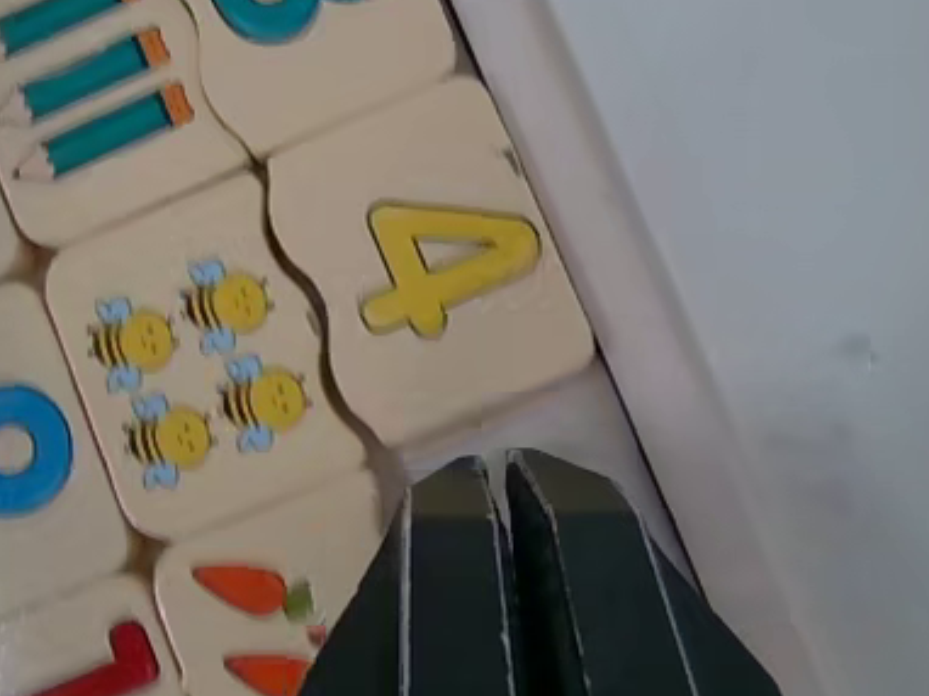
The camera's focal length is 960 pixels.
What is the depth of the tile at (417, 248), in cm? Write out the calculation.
Real span ≈ 3.6 cm
Opposite edges: (362, 119), (487, 410)
Apparent span = sqrt((487 - 362)^2 + (410 - 119)^2) = 317 px
Depth = focal length * real span / apparent span = 960 * 3.6 / 317 = 10.9 cm
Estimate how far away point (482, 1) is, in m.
0.11
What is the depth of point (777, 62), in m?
0.11
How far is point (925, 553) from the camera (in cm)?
10.6
